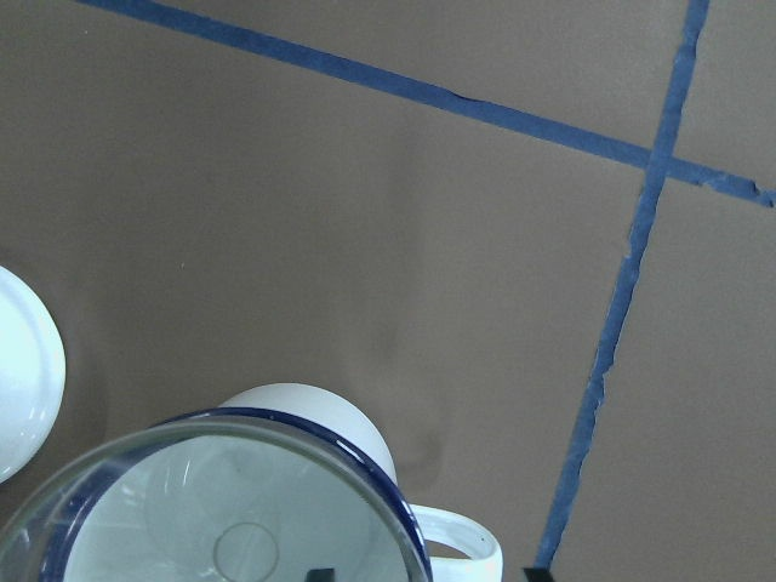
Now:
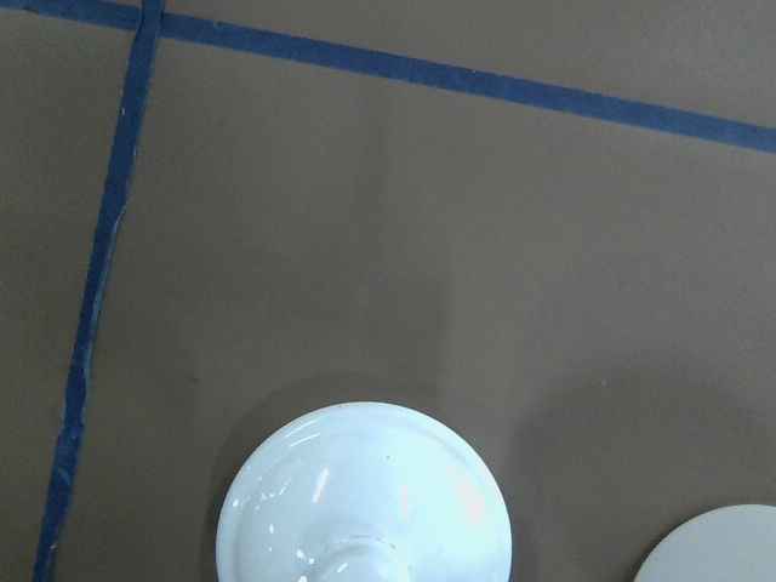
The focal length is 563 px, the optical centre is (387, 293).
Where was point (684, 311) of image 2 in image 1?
[255, 209]
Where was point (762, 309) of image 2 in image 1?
[324, 215]
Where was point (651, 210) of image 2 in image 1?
[235, 120]
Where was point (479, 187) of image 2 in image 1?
[88, 85]
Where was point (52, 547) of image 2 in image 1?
out of view
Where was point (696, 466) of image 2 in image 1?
[253, 344]
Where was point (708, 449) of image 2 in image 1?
[265, 330]
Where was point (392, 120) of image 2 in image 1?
[21, 22]
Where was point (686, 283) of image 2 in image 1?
[259, 185]
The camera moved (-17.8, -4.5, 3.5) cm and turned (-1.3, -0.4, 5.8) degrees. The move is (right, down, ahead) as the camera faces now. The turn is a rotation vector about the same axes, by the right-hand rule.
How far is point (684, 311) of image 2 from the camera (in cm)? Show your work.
In image 1: (255, 209)
Lens distortion: small
Without the rotation = (255, 209) rotated by (1.3, 0.4, -5.8) degrees = (250, 210)
Disparity in x = 250 - 684 = -434 px
Pixels from centre = 250 - 387 = -137 px
Depth = (focal length * move right - pixels from centre * move ahead) / disparity = (563 * (-17.8) - (-137) * 3.5) / (-434) = (-10021.4 - (-479.5)) / (-434) = -9541.9 / (-434) = 22.0 cm
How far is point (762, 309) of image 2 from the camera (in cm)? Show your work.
In image 1: (324, 215)
Lens distortion: small
Without the rotation = (324, 215) rotated by (1.3, 0.4, -5.8) degrees = (320, 209)
Disparity in x = 320 - 762 = -442 px
Pixels from centre = 320 - 387 = -67 px
Depth = (focal length * move right - pixels from centre * move ahead) / disparity = (563 * (-17.8) - (-67) * 3.5) / (-442) = (-10021.4 - (-234.5)) / (-442) = -9786.9 / (-442) = 22.1 cm
